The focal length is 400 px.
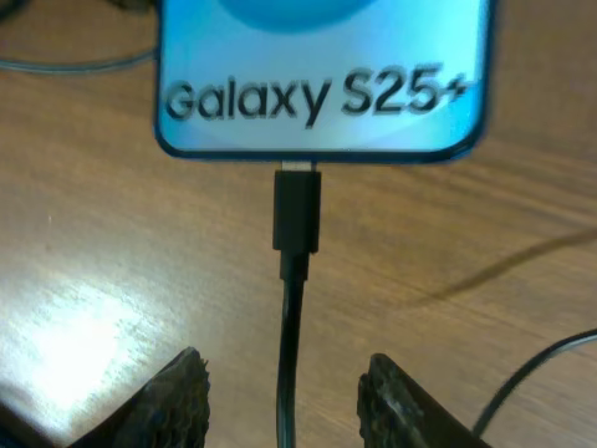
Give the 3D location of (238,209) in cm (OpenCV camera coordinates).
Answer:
(-4.8, -1.1, 31.7)

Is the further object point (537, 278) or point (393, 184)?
point (393, 184)

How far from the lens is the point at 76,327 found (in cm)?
35.7

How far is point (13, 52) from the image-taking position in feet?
1.457

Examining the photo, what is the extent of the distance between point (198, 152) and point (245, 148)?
0.013 m

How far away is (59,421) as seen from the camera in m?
0.351

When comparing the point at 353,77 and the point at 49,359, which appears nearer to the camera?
the point at 353,77

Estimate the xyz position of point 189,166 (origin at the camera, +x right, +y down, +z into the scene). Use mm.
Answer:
(-92, -49, 339)

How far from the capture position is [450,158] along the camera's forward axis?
0.079m

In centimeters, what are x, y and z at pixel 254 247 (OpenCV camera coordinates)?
(-3.4, 1.8, 30.8)

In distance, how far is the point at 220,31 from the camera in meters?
0.092

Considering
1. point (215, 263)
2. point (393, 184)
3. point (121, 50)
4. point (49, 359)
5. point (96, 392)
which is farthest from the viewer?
point (121, 50)

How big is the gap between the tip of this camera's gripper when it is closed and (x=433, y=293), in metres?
0.188

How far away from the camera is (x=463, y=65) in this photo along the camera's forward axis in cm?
7.6

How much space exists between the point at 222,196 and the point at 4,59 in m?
0.346

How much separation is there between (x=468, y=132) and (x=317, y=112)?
0.099 feet

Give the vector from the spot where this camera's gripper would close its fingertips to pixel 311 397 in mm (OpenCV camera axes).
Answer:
(12, 85, 183)

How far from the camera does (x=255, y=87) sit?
0.296 ft

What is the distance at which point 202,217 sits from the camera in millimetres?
327

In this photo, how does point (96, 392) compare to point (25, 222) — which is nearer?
point (96, 392)

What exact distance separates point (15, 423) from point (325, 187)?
14.33 inches

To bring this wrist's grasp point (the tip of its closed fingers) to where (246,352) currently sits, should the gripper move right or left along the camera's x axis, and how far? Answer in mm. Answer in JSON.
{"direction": "left", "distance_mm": 36}

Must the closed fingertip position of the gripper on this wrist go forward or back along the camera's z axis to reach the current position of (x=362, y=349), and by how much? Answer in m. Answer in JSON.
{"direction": "forward", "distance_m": 0.176}

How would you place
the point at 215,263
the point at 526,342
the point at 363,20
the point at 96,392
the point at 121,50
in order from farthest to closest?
the point at 121,50 → the point at 96,392 → the point at 215,263 → the point at 526,342 → the point at 363,20

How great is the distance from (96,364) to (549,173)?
374 millimetres

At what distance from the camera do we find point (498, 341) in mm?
245

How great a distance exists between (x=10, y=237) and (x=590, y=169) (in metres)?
0.497
